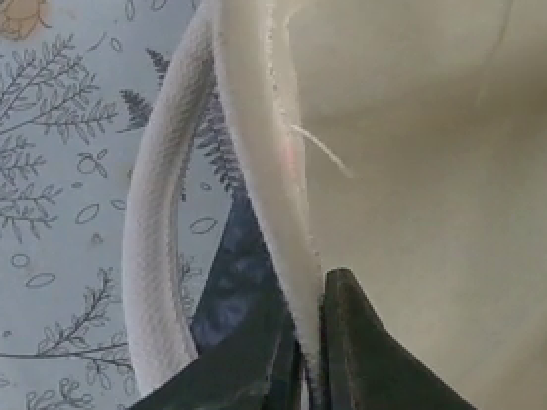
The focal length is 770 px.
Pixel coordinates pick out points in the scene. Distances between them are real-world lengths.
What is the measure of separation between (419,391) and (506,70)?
14.4 centimetres

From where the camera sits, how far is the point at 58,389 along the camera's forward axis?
30.8cm

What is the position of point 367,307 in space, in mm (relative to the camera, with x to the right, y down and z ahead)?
(15, 16, 118)

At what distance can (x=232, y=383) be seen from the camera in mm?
90

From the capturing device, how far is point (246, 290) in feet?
1.008

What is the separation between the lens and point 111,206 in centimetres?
30.7

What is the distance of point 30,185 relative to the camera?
30.6 centimetres

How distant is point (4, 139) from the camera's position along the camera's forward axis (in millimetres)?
306

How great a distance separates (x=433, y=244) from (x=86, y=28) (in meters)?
0.166

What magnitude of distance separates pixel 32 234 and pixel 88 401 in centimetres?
6.9

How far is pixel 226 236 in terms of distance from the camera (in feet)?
1.013

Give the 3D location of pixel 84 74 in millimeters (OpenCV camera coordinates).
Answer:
(-74, -51, 306)

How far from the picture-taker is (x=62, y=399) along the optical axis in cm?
30.8

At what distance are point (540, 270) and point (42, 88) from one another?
19.8 cm

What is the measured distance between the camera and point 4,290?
0.307 m

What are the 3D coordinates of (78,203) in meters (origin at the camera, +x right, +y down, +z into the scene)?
(-0.076, -0.001, 0.307)
